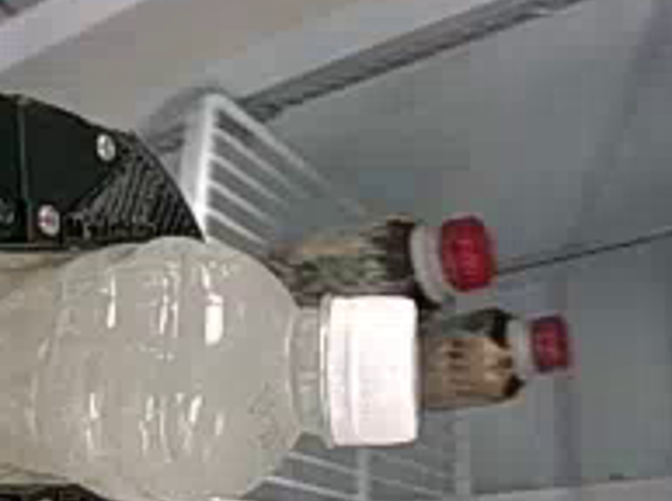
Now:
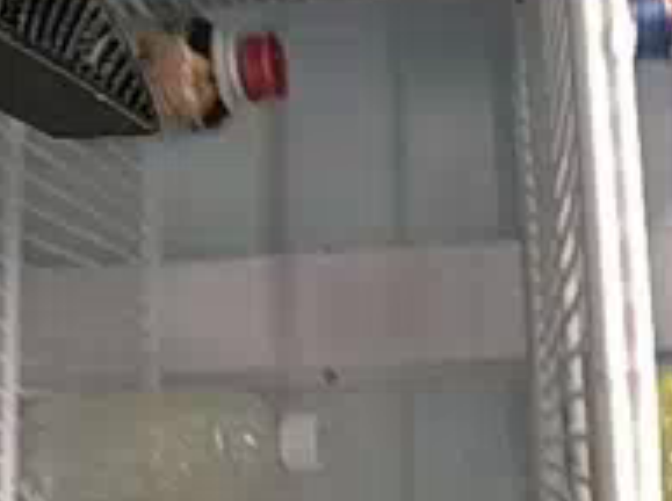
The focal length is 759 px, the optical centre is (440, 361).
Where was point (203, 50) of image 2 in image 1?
[502, 342]
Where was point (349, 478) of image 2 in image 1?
out of view
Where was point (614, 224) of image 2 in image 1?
out of view
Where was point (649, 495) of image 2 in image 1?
out of view
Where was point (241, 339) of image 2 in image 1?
out of view
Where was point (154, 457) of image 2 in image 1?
out of view
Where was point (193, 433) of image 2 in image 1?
out of view
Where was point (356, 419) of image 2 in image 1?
out of view
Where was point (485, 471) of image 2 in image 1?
out of view
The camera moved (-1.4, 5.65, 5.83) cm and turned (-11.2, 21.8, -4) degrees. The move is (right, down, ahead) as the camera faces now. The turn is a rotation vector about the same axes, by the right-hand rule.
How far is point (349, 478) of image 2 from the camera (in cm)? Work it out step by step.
Match in image 1: out of view, so can't triangulate
Depth ≈ 54.9 cm
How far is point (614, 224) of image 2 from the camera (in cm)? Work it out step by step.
Match in image 1: out of view, so can't triangulate
Depth ≈ 19.2 cm
